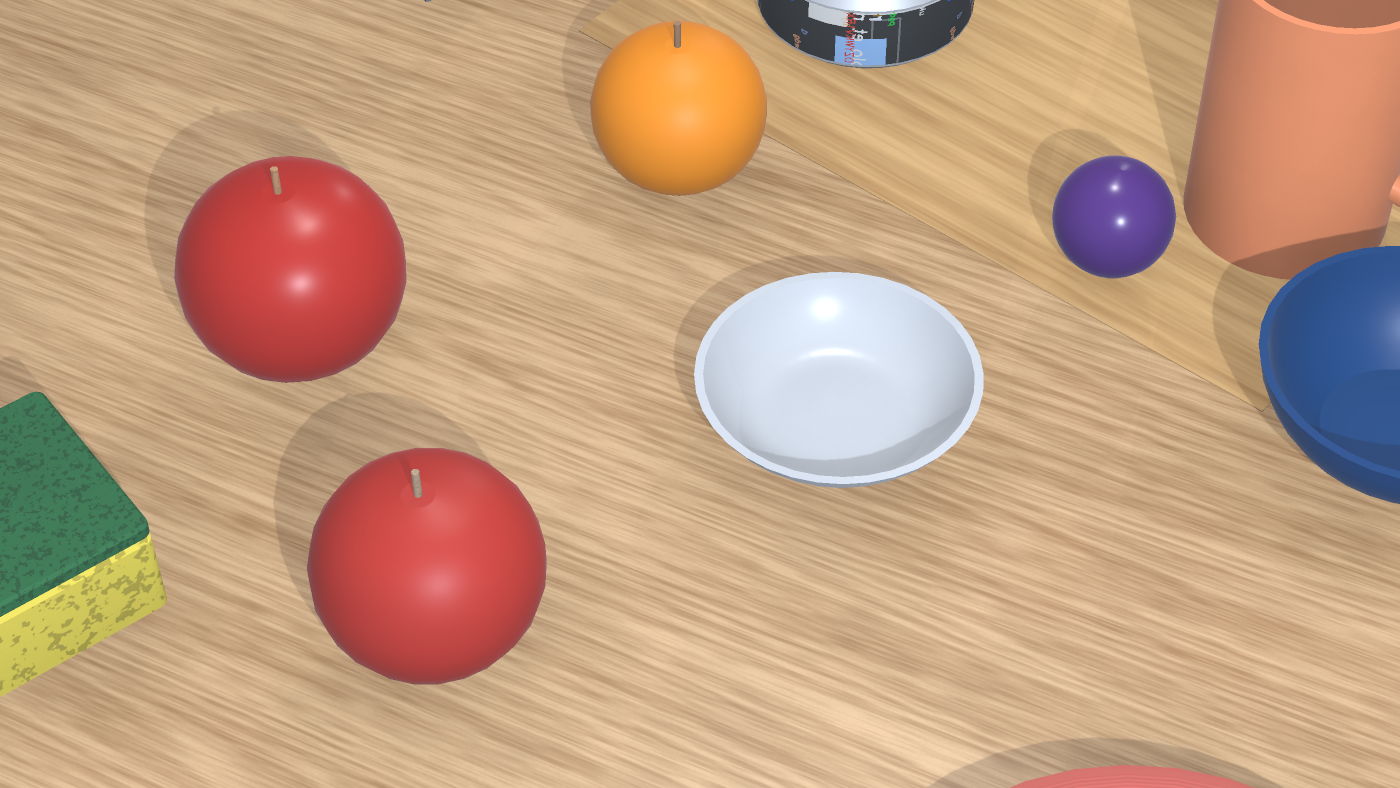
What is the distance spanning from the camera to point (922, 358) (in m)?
0.882

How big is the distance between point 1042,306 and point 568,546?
7.66 inches

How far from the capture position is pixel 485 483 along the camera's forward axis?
0.777 meters

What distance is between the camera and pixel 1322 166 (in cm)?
87.9

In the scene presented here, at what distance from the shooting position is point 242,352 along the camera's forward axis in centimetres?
85.3

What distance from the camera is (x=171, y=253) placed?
932 millimetres

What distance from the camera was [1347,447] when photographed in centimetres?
86.0

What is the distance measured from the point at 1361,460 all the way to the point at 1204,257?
13.7 centimetres

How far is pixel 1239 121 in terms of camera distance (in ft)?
2.895

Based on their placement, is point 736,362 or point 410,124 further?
point 410,124

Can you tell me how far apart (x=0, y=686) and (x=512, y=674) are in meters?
0.156

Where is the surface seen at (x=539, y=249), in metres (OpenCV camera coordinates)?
(-0.058, -0.052, 0.933)

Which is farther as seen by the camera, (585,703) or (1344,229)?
(1344,229)

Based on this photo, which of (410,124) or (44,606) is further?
(410,124)

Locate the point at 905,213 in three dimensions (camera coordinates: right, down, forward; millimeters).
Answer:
(75, -65, 944)

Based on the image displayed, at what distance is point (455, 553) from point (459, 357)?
0.492 feet

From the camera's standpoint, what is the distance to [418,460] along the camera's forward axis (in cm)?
78.0
